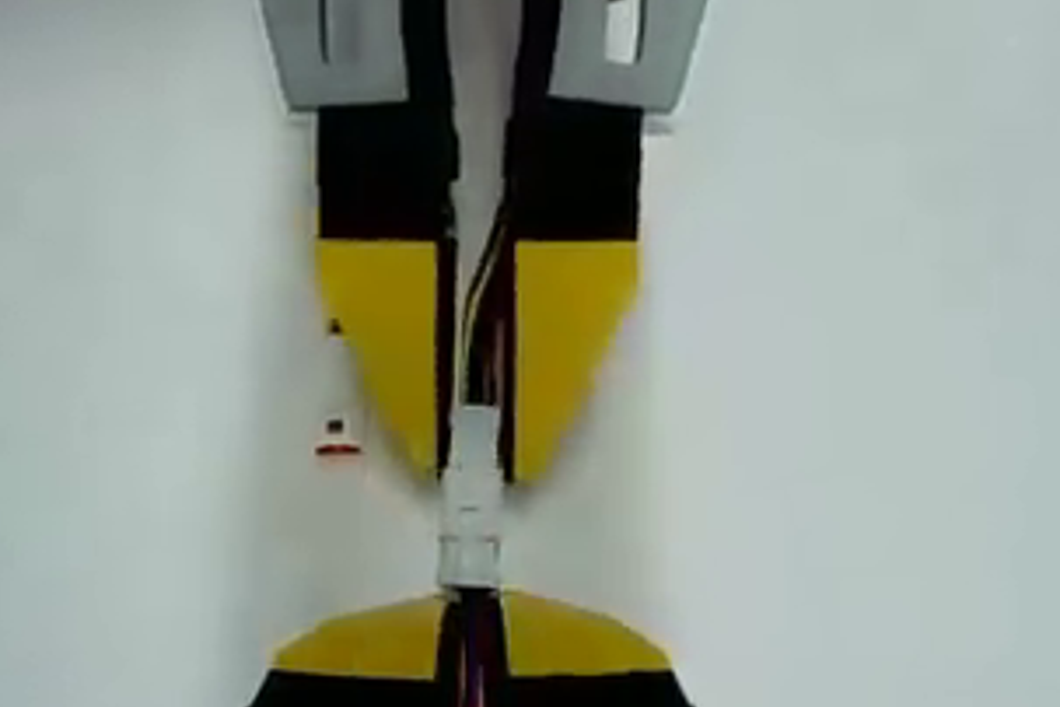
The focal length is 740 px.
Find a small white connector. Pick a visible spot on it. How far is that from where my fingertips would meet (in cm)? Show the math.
Where the fingertips would meet: pixel (522, 573), depth ≈ 12.8 cm
Small white connector: pixel (477, 463), depth ≈ 13.6 cm
Forward = object depth - fingertip depth = 13.6 - 12.8 = 0.8 cm
Right of the fingertips ≈ -0.8 cm
Down from the fingertips ≈ -1.9 cm
Straight-line distance = √(forward² + right² + down²) = √(0.8² + (-0.8)² + (-1.9)²) = 2.2 cm
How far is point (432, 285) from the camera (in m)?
0.12
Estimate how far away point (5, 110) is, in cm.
19.9
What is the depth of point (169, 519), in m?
0.14
